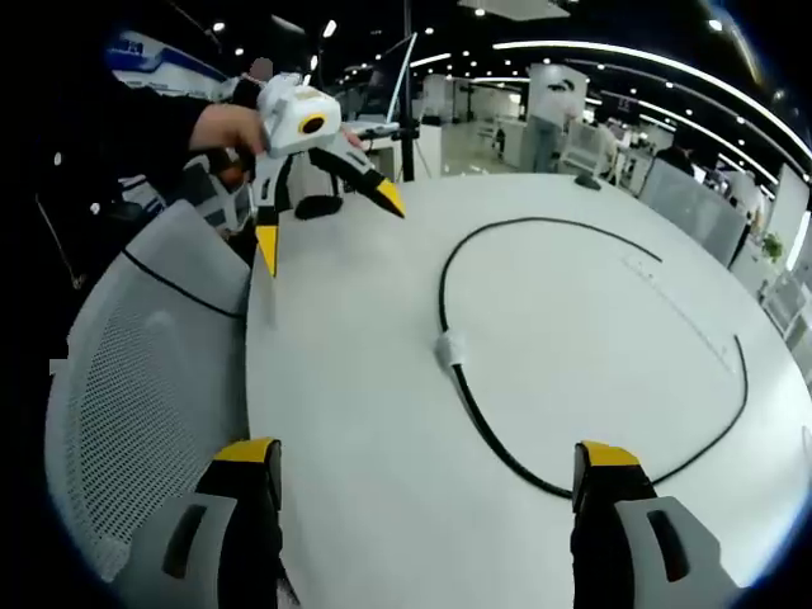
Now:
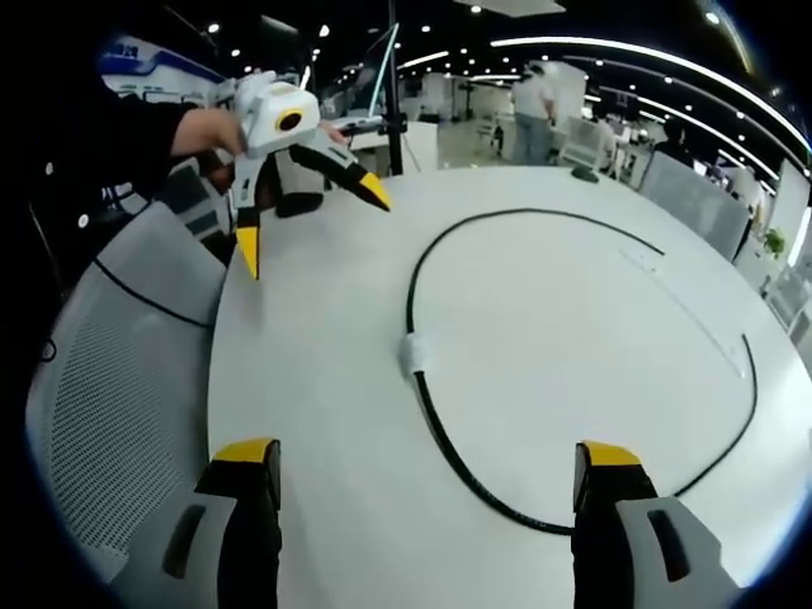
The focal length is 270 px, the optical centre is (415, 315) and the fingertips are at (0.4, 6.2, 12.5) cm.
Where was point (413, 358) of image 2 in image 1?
[450, 352]
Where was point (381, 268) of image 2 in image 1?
[404, 271]
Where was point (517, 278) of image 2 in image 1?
[532, 283]
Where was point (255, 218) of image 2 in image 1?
[275, 218]
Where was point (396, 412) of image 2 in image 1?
[437, 401]
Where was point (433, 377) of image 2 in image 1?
[468, 370]
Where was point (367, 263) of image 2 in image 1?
[387, 266]
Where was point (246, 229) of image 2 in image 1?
[266, 227]
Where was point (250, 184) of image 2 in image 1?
[270, 184]
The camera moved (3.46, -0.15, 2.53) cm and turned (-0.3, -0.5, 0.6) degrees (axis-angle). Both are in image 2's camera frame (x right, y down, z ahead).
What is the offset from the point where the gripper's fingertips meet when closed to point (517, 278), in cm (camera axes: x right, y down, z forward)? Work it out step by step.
Same point in image 1: (532, 283)
Lens distortion: too large to triangulate
Depth by eye: about 29.6 cm
Right of the camera: about 11.8 cm
Down from the camera: about -4.2 cm
Offset = (right, down, depth) - fingertips = (11.8, -4.2, 29.6) - (0.4, 6.2, 12.5) = (11.4, -10.4, 17.1) cm
Would closing now pinch that exact spot? no
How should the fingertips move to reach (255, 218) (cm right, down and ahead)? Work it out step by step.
Same point in image 1: (275, 218)
Lens distortion: too large to triangulate
Depth by eye: about 20.6 cm
Right of the camera: about -14.8 cm
Down from the camera: about -8.9 cm
Offset = (right, down, depth) - fingertips = (-14.8, -8.9, 20.6) - (0.4, 6.2, 12.5) = (-15.2, -15.1, 8.1) cm
Would closing now pinch that exact spot? no
